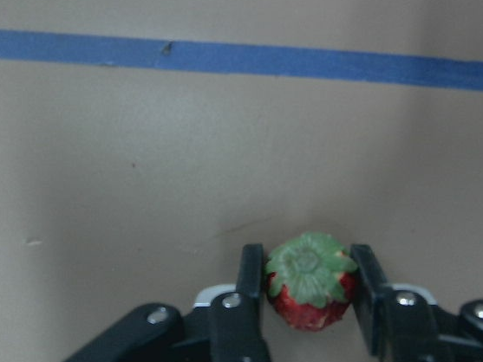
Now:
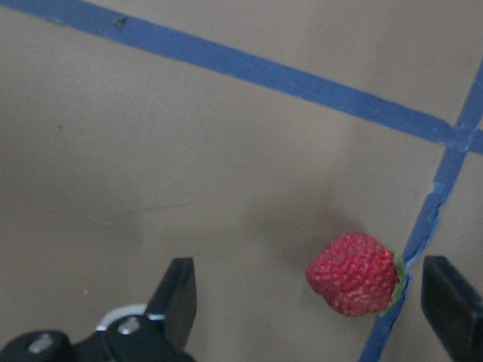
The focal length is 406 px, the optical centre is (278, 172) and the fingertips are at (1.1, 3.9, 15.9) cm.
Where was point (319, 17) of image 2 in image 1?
out of view
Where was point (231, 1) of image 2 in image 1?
out of view
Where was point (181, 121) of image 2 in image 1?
[246, 134]
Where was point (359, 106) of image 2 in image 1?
[433, 75]
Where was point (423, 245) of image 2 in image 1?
out of view
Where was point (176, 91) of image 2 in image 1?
[234, 105]
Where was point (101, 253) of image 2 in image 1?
[195, 281]
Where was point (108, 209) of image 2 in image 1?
[194, 236]
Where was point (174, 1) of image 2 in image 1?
[214, 14]
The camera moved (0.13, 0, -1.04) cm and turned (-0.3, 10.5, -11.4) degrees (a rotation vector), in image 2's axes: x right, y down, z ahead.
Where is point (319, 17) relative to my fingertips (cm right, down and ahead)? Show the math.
In image 1: out of view, so can't triangulate
Depth: about 14.9 cm
Right of the camera = (x - centre x) * depth / focal length = (319 - 278) * 14.9 / 406 = 1.5 cm
Down from the camera = (y - centre y) * depth / focal length = (17 - 172) * 14.9 / 406 = -5.7 cm
From the fingertips = (right, down, depth) - fingertips = (1.5, -5.7, 14.9) - (1.1, 3.9, 15.9) = (0.4, -9.6, -1.0) cm
Would closing now pinch that exact spot? no
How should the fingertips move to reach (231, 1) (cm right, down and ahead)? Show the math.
In image 1: out of view, so can't triangulate
Depth: about 14.4 cm
Right of the camera = (x - centre x) * depth / focal length = (231 - 278) * 14.4 / 406 = -1.7 cm
Down from the camera = (y - centre y) * depth / focal length = (1 - 172) * 14.4 / 406 = -6.1 cm
From the fingertips = (right, down, depth) - fingertips = (-1.7, -6.1, 14.4) - (1.1, 3.9, 15.9) = (-2.8, -10.0, -1.5) cm
Would closing now pinch that exact spot? no
